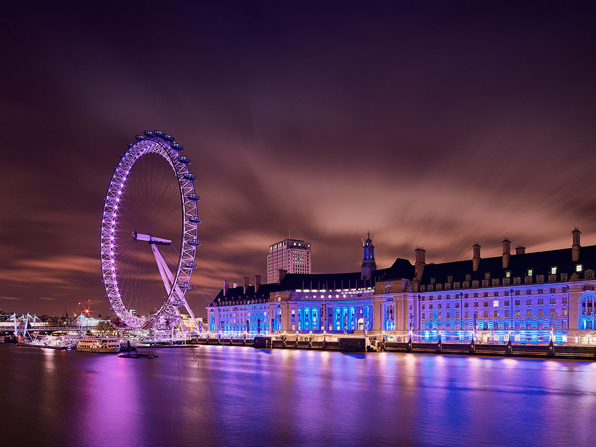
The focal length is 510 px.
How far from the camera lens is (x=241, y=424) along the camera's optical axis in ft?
100

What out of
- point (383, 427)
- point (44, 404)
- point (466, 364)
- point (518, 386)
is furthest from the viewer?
point (466, 364)

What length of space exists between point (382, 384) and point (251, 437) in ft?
80.1

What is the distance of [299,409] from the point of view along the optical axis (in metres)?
35.8

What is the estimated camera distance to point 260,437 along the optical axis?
27.3 meters

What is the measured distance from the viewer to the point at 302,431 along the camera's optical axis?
94.2 feet

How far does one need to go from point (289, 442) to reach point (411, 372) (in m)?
37.2

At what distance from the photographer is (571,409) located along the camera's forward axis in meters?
35.9

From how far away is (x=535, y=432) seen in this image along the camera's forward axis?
2917 centimetres

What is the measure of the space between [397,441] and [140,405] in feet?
67.5

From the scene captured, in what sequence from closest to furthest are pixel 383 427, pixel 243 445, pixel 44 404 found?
pixel 243 445 → pixel 383 427 → pixel 44 404

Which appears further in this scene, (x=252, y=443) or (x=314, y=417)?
(x=314, y=417)

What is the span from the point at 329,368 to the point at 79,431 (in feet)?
138

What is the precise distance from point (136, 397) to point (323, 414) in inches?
679

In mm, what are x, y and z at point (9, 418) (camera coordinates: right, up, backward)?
(-19550, -13229, -33799)

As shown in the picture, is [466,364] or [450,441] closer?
[450,441]

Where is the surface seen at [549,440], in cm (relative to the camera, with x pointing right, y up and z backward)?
(1345, -1162, -2740)

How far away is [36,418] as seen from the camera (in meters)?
33.3

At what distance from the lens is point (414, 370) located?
209ft

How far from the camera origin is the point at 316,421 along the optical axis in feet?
104

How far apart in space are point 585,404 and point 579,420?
21.0 ft

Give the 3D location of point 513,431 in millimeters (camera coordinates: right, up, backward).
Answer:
(12337, -11943, -29387)
